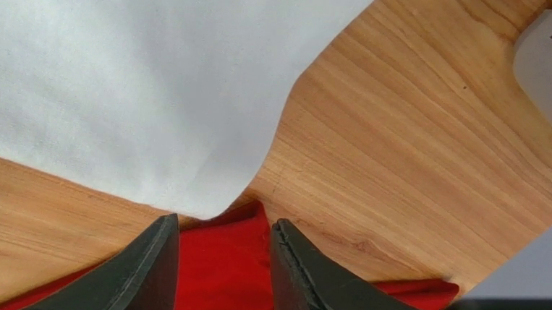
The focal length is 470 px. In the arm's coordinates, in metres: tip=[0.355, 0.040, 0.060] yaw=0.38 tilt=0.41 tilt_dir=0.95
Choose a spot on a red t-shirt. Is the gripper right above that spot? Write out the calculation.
Red t-shirt: at (224, 293)
Going straight down, the gripper lands at: (189, 159)
Gap right in the picture ≈ 0.014 m
Gap up in the picture ≈ -0.091 m
Picture right, in the arm's axes = (cos(yaw), sin(yaw)) = (cos(0.38), sin(0.38)) = (0.929, 0.371)
Picture up, in the arm's axes = (-sin(yaw), cos(yaw)) = (-0.371, 0.929)
Move = gap right × picture right + gap up × picture up = 0.014 × (0.929, 0.371) + (-0.091) × (-0.371, 0.929) = (0.047, -0.079) m
New position = tip + move = (0.355, 0.040) + (0.047, -0.079) = (0.402, -0.039) m
Length of the move = √(0.047² + (-0.079)²) = 0.092 m
Lined up (within 0.02 m)? 0.092 ≥ 0.02, so no
